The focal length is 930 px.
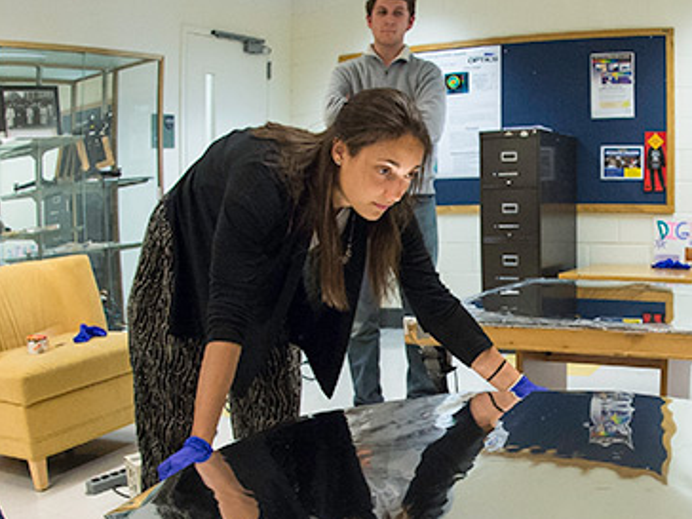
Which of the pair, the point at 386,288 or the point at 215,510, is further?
the point at 386,288

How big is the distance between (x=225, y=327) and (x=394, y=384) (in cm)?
347

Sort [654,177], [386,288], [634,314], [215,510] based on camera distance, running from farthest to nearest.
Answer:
[654,177] → [634,314] → [386,288] → [215,510]

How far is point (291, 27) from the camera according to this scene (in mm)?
5914

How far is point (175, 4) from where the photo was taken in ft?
16.3

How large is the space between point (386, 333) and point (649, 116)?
238cm

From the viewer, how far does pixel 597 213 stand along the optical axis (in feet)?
20.9

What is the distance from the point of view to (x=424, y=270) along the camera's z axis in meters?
2.36

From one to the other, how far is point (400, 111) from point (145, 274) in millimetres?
820

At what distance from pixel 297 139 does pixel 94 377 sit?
237 cm

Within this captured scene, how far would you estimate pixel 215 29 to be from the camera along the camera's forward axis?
5.33m

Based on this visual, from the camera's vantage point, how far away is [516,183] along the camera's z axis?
20.5ft

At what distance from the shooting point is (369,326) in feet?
14.8

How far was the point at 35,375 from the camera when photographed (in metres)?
3.90

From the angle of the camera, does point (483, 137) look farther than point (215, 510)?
Yes

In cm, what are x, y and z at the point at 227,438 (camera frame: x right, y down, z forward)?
(-53, 84, 449)

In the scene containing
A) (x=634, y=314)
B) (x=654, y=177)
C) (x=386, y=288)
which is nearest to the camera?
(x=386, y=288)

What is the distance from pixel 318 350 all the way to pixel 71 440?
2.08 metres

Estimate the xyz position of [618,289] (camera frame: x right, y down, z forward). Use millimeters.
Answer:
(1299, 133, 4324)

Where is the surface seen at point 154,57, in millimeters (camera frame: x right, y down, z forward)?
(-819, -892, 4796)

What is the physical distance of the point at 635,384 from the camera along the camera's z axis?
518 centimetres

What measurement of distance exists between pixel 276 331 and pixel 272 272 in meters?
0.22
